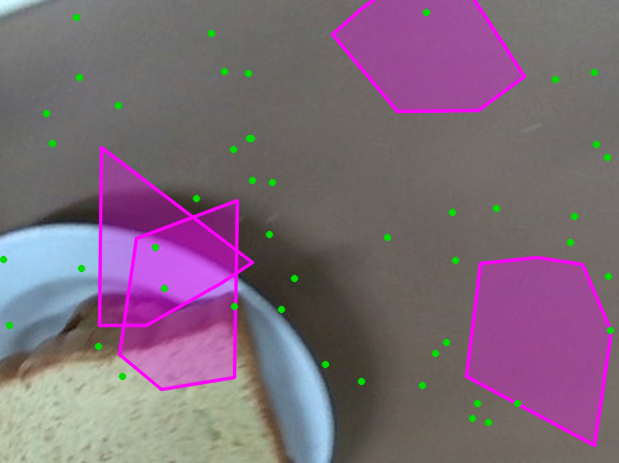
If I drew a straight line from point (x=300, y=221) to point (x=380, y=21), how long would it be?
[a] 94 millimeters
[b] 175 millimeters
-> [a] 94 millimeters
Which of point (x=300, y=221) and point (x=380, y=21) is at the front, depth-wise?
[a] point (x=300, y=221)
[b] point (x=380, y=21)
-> [b] point (x=380, y=21)
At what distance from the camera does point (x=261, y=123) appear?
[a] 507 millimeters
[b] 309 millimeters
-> [b] 309 millimeters
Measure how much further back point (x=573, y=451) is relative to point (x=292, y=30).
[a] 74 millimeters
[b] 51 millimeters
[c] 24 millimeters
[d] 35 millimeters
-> [a] 74 millimeters
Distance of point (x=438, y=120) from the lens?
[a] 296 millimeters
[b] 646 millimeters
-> [a] 296 millimeters
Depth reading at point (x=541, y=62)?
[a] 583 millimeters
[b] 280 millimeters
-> [b] 280 millimeters
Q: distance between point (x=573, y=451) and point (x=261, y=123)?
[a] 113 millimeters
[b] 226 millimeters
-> [b] 226 millimeters
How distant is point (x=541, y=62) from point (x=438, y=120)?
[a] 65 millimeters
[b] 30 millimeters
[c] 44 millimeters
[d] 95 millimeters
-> [c] 44 millimeters
